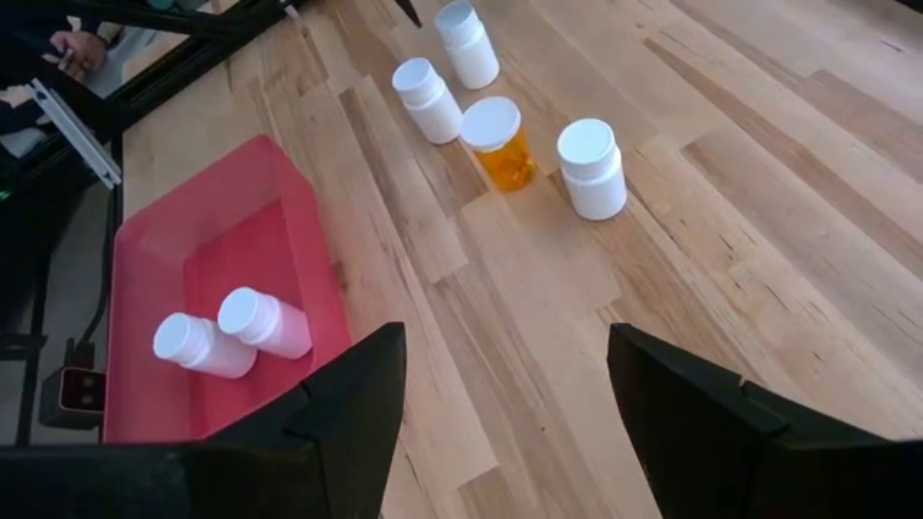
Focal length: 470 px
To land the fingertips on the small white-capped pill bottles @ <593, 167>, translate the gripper 2.6 in right, 0.2 in up and 7.8 in forward.
